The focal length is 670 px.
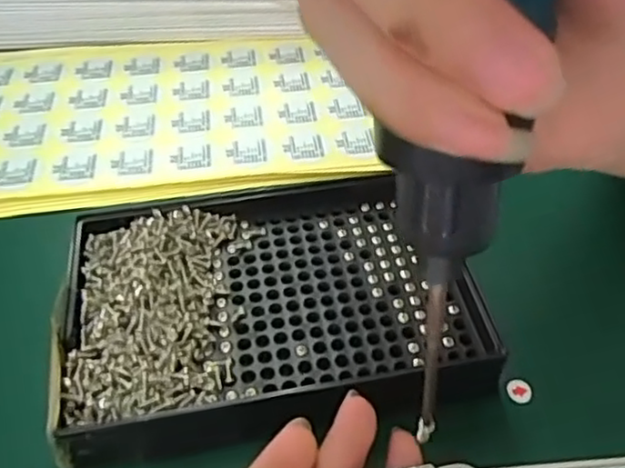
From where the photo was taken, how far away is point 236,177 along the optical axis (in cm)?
29.9

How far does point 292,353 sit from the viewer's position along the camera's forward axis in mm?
225

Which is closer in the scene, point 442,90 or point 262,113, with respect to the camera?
point 442,90

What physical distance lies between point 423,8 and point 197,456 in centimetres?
16.5

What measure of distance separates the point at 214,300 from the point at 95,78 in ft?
0.570

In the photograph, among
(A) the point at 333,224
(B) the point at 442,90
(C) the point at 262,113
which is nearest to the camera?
(B) the point at 442,90

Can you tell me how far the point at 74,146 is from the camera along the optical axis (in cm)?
31.1

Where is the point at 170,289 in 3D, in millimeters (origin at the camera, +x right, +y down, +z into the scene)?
(-49, 19, 236)

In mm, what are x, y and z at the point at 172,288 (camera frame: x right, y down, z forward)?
(-49, 19, 236)

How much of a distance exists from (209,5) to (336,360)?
0.748 feet

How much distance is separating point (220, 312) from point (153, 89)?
0.156 meters

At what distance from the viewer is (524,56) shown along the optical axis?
0.102m

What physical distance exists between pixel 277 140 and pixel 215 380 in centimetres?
13.3

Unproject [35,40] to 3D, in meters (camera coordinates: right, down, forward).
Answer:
(-0.156, -0.109, 0.373)

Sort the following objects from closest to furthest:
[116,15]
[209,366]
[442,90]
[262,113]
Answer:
[442,90] → [209,366] → [262,113] → [116,15]

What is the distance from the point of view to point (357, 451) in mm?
194

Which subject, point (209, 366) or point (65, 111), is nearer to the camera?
point (209, 366)

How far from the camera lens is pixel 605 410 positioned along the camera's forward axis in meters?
0.223

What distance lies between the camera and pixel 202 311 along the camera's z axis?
0.764 ft

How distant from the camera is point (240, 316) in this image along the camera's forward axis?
234mm

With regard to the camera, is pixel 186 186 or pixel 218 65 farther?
pixel 218 65

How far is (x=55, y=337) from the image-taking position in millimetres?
221

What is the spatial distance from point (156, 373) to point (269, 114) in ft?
0.509
